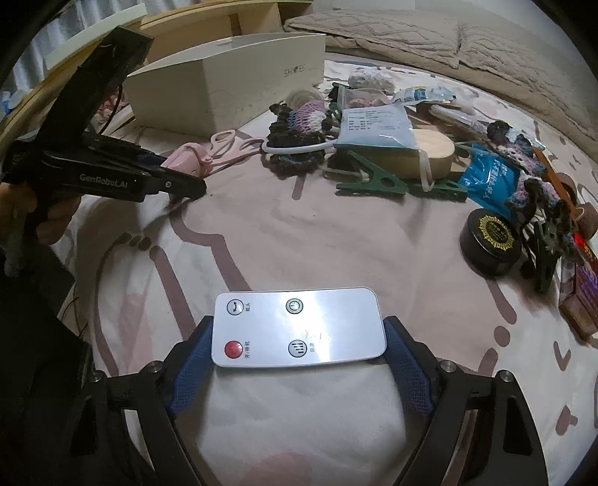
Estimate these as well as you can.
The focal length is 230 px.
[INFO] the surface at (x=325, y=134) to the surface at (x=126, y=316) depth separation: 70 mm
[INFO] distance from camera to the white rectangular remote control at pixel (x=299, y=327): 104 mm
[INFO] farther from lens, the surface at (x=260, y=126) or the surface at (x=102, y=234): The surface at (x=260, y=126)
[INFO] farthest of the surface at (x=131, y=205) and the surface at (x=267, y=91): The surface at (x=267, y=91)
